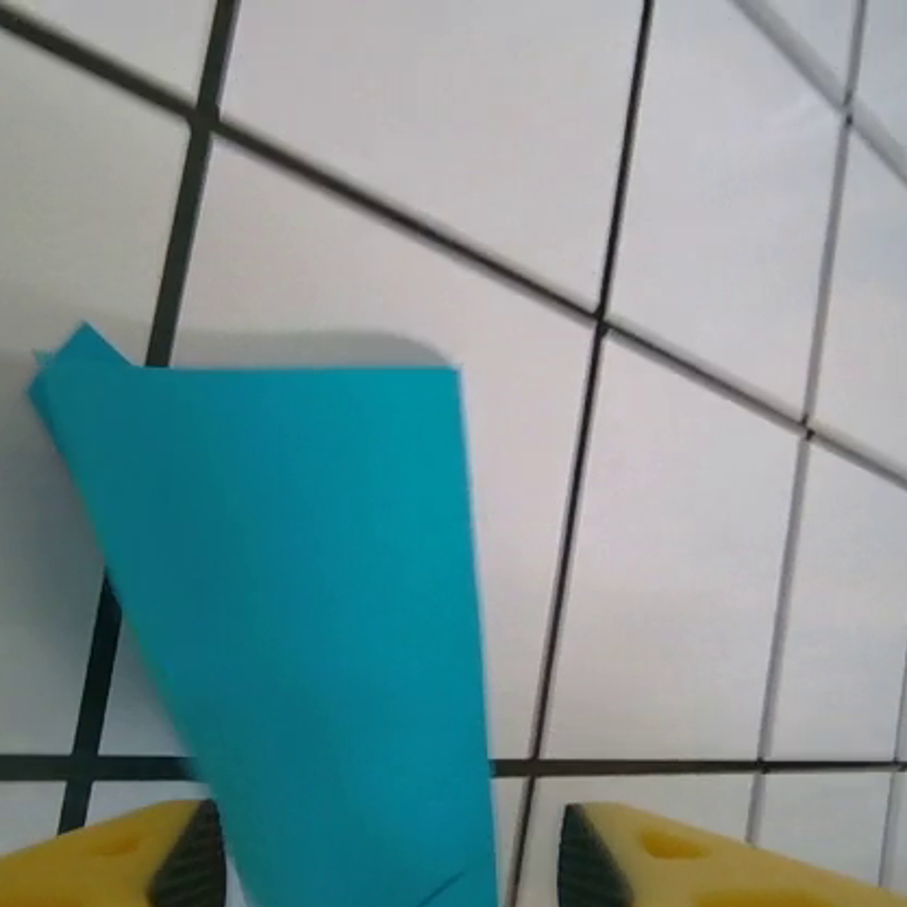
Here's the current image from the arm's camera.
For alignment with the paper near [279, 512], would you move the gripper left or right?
left
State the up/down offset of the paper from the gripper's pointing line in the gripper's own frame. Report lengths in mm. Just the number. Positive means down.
-11
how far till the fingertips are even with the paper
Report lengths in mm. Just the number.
59
